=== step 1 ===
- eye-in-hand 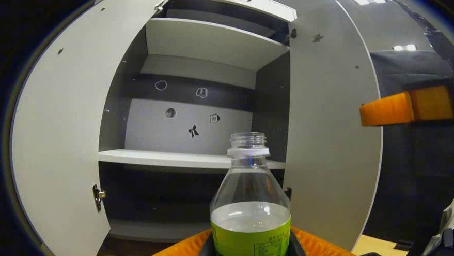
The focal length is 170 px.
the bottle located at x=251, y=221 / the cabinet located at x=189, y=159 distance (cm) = 29
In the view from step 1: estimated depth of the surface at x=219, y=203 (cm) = 10
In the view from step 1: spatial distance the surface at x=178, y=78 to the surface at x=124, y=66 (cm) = 27
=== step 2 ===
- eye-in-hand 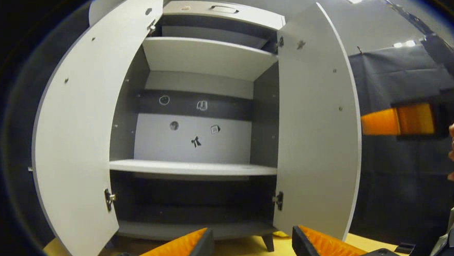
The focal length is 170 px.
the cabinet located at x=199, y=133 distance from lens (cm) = 69
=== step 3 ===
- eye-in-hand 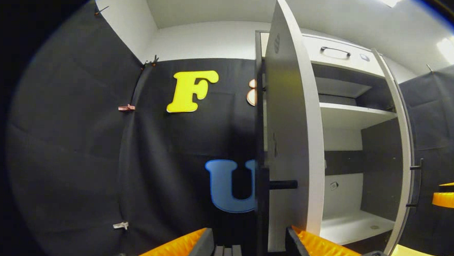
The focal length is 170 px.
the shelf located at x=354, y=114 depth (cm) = 44
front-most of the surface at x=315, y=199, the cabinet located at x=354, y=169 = surface at x=315, y=199
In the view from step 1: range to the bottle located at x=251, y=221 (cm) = 9
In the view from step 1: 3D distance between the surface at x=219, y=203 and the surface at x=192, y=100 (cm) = 58
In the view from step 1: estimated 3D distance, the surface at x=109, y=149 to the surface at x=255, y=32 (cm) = 76
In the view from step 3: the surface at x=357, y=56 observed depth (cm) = 42
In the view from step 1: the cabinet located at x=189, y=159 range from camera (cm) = 36
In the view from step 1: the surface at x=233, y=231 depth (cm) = 8
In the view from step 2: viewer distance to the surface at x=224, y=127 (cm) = 72
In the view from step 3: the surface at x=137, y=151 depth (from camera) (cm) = 80
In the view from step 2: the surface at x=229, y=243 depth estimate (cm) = 48
